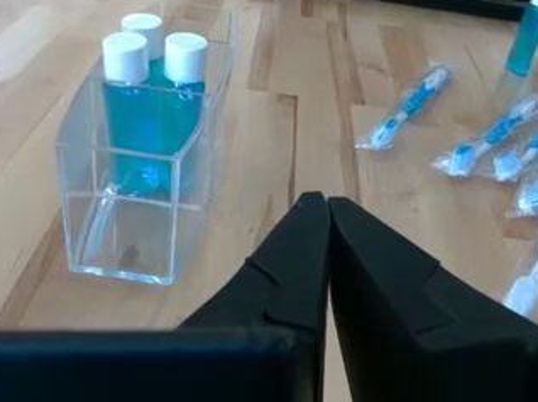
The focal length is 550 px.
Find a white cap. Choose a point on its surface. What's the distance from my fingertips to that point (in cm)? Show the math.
Where the fingertips would meet: at (327, 216), depth ~ 11.0 cm
White cap: at (124, 43), depth ~ 26.4 cm
Ahead = object depth - fingertip depth = 26.4 - 11.0 = 15.4 cm
Right of the fingertips ~ -8.4 cm
Down from the fingertips ~ -5.7 cm
Distance = sqrt(ahead**2 + right**2 + down**2) = sqrt(15.4**2 + (-8.4)**2 + (-5.7)**2) = 18.4 cm
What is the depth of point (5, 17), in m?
0.457
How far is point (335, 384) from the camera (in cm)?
20.7
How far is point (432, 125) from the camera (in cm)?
41.0
